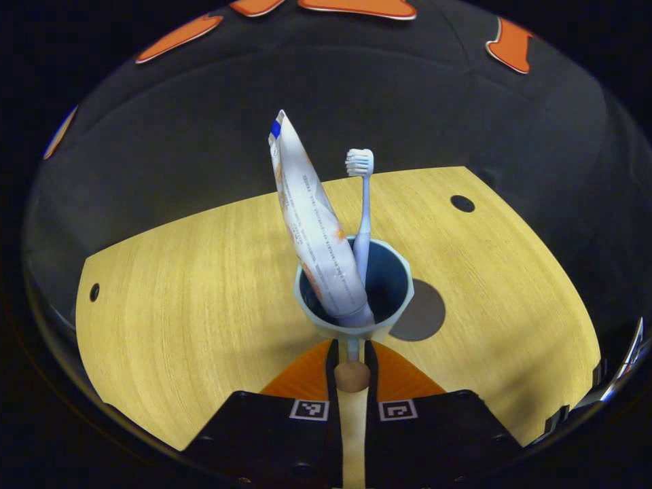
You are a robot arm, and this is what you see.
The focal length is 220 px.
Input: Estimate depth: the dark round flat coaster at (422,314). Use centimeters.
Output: 25.4cm
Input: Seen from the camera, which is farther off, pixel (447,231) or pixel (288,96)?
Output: pixel (447,231)
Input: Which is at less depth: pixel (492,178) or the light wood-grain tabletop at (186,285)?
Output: the light wood-grain tabletop at (186,285)
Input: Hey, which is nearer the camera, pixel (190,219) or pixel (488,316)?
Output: pixel (488,316)
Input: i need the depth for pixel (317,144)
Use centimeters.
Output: 32.4cm
